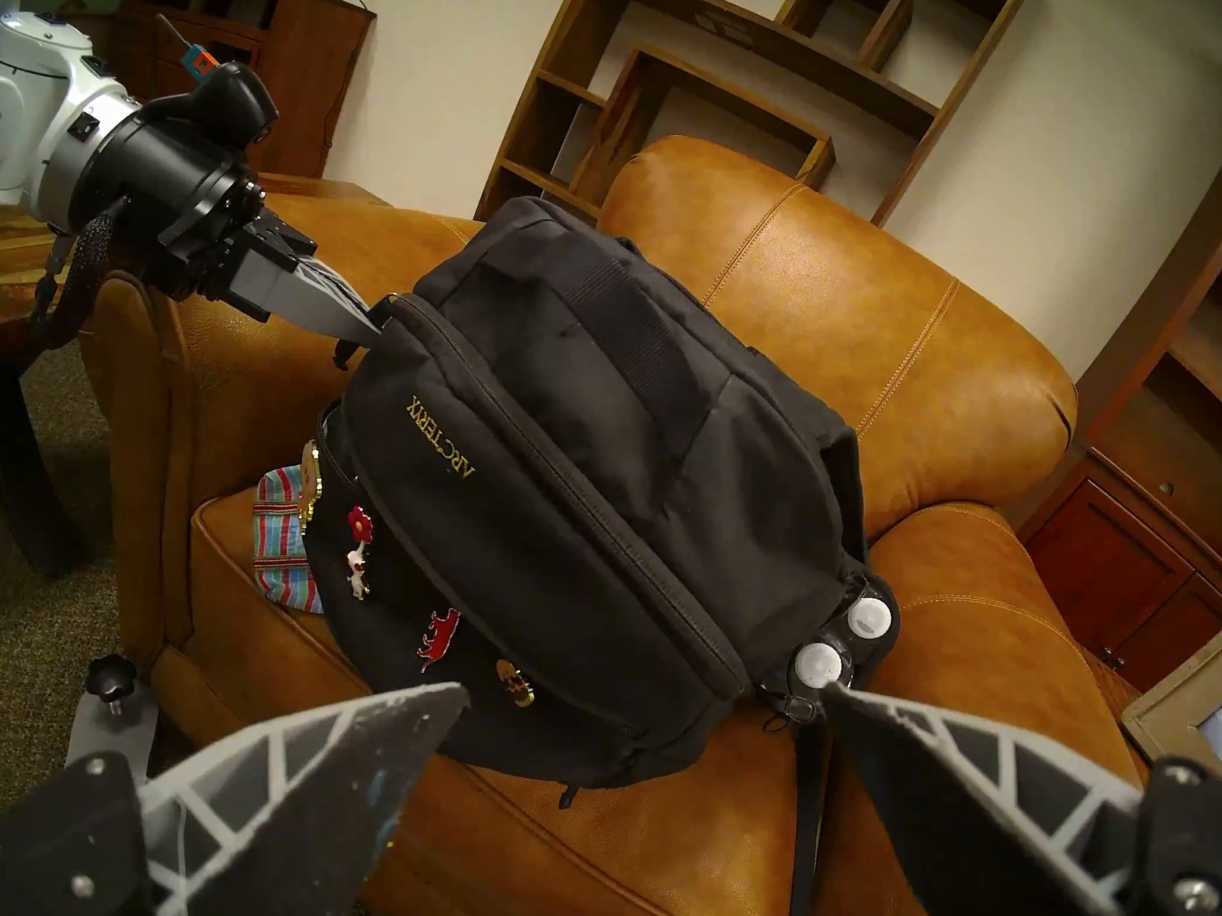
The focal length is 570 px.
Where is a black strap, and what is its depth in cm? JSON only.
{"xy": [808, 738], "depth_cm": 51.7}
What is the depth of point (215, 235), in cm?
24.4
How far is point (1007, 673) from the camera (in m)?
0.448
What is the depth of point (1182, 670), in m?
0.562
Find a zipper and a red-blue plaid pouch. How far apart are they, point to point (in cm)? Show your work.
Zipper: at (325, 458), depth ~ 28.1 cm
Red-blue plaid pouch: at (283, 575), depth ~ 37.4 cm
Gap across the image ~ 10.7 cm
Depth gap = 37.4 - 28.1 = 9.3 cm
Straight-line distance = sqrt(gap across the image**2 + depth gap**2) = sqrt(10.7**2 + 9.3**2) = 14.2 cm
